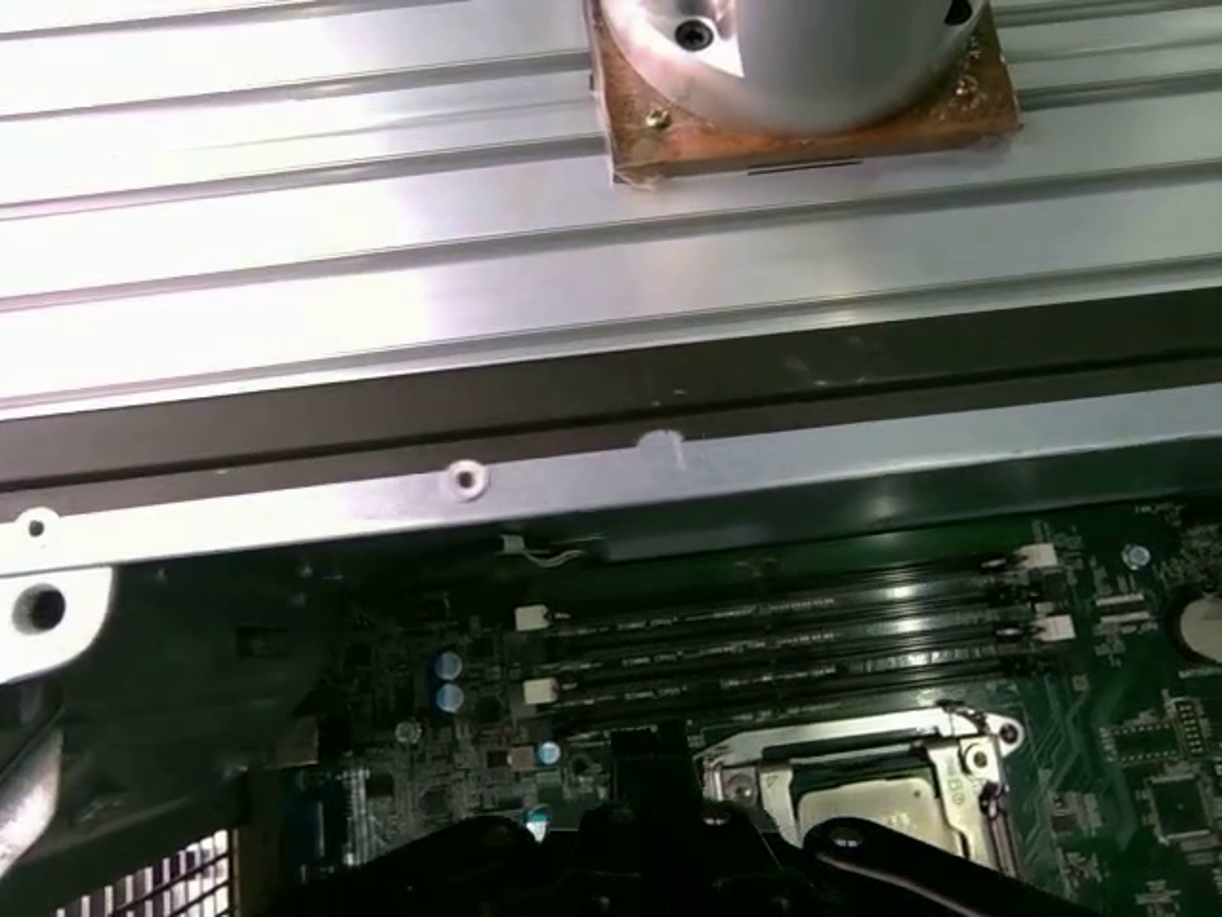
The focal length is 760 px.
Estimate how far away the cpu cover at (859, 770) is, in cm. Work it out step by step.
True size ≈ 8.6 cm
Opposite edges: (704, 748), (1007, 792)
Size in the image = sqrt((1007 - 704)^2 + (792 - 748)^2) = 306 px
Depth = focal length * true size / size in the image = 760 * 8.6 / 306 = 21.4 cm
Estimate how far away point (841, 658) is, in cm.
22.5
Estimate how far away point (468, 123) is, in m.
0.294
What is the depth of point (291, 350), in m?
0.272
